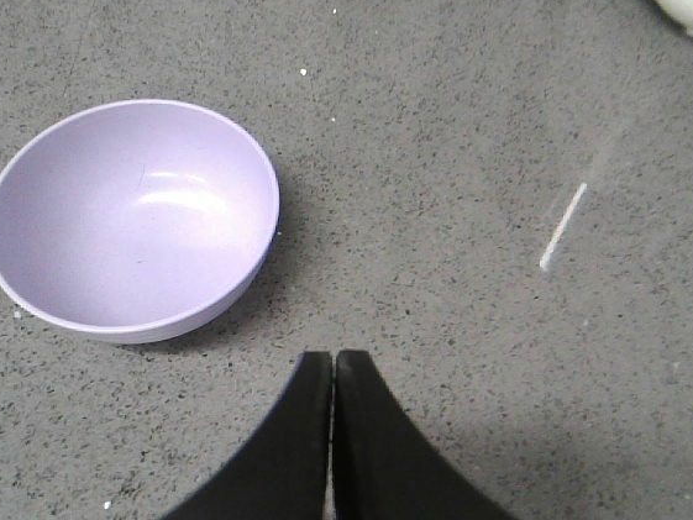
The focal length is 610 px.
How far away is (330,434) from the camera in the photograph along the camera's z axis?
0.330 ft

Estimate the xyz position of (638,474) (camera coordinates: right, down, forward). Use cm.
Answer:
(13.5, 10.0, 29.3)

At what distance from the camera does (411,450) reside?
0.083 metres

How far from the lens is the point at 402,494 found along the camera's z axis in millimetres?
72

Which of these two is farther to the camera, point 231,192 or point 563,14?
point 563,14

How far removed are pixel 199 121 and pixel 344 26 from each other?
0.182m

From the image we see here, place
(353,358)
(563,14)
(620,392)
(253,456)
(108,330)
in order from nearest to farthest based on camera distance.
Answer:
(253,456), (353,358), (108,330), (620,392), (563,14)

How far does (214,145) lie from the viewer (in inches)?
12.89

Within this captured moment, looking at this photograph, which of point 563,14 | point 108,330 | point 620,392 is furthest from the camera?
point 563,14

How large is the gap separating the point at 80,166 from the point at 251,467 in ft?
0.942

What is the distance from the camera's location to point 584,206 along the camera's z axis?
375 mm

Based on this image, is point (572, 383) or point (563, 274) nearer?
point (572, 383)

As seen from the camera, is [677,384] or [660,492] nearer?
[660,492]

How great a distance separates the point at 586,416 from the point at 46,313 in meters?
0.254

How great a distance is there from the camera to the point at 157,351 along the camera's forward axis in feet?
1.018

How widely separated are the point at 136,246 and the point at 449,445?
0.191 metres

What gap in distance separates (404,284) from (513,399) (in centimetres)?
8.1

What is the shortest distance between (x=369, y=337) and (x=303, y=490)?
0.821ft

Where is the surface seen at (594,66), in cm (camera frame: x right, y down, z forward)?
(17.9, -14.0, 44.5)

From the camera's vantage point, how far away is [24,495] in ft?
0.895

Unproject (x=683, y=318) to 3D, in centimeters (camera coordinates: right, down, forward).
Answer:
(18.2, 3.1, 33.9)

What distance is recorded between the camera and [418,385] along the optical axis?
0.309m

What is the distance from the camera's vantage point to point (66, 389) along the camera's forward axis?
29.8cm
